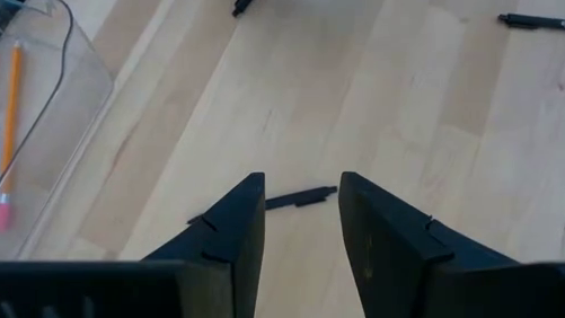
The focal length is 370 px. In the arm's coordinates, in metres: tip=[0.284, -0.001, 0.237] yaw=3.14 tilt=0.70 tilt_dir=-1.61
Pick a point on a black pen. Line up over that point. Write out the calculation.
Black pen: at (517, 20)
Where the gripper would land: (272, 242)
Offset right in the picture ≈ 0.271 m
Offset up in the picture ≈ 0.231 m
Picture right, in the arm's axes = (cos(yaw), sin(yaw)) = (cos(3.14), sin(3.14)) = (-1.000, 0.002)
Picture up, in the arm's axes = (-sin(yaw), cos(yaw)) = (-0.002, -1.000)
Move = offset right * picture right + offset up * picture up = 0.271 * (-1.000, 0.002) + 0.231 * (-0.002, -1.000) = (-0.271, -0.230) m
Target = tip + move = (0.284, -0.001) + (-0.271, -0.230) = (0.013, -0.231) m
Distance to move = sqrt((-0.271)^2 + (-0.230)^2) = 0.355 m
Lined up before the move (within 0.02 m)? 0.355 >= 0.02, so no
